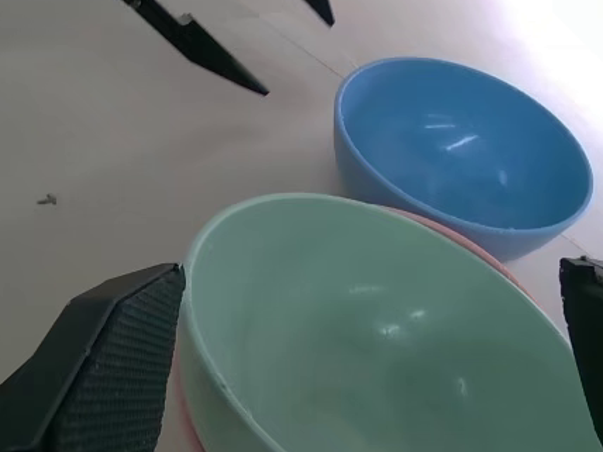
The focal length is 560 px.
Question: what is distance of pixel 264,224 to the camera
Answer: In camera coordinates, pixel 264,224 has a depth of 19.0 centimeters.

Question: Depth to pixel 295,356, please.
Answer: The camera's distance to pixel 295,356 comes out to 21.3 centimeters.

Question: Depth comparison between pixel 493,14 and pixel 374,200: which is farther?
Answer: From the camera's viewpoint, the farther of pixel 493,14 and pixel 374,200 is pixel 493,14.

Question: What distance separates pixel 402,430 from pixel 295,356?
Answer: Taking depth into account, pixel 402,430 and pixel 295,356 are 4.8 centimeters apart.

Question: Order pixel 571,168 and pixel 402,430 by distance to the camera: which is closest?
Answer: Between pixel 571,168 and pixel 402,430, the one closer to the camera is pixel 402,430.

